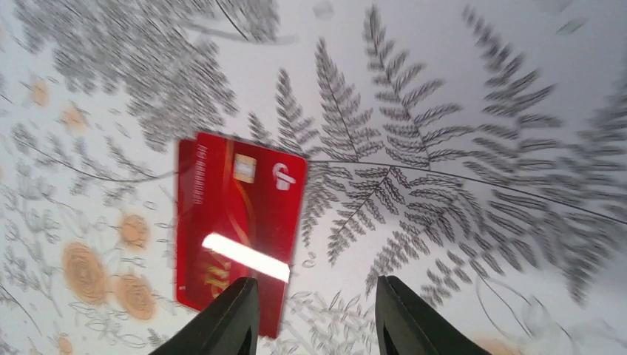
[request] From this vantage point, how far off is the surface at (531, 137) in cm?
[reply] Its depth is about 9.5 cm.
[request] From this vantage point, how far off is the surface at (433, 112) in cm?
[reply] Its depth is about 10.3 cm.
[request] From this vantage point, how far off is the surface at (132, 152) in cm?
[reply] Its depth is about 15.5 cm.
